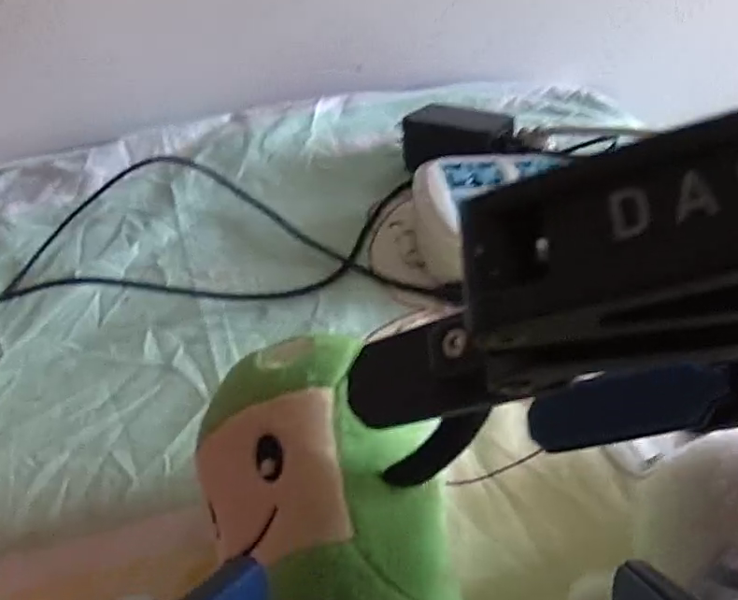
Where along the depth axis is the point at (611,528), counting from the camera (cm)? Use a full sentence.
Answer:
Seen from the camera, the point at (611,528) lies at a depth of 22.7 cm.
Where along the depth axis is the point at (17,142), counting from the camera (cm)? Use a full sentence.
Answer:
Seen from the camera, the point at (17,142) lies at a depth of 48.8 cm.
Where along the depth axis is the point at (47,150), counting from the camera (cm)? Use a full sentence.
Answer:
Seen from the camera, the point at (47,150) lies at a depth of 49.8 cm.
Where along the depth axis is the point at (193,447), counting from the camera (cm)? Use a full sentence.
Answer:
Seen from the camera, the point at (193,447) lies at a depth of 27.0 cm.
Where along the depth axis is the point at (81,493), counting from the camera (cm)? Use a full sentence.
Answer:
Seen from the camera, the point at (81,493) lies at a depth of 25.2 cm.
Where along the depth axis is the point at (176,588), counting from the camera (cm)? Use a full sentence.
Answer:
Seen from the camera, the point at (176,588) lies at a depth of 21.7 cm.
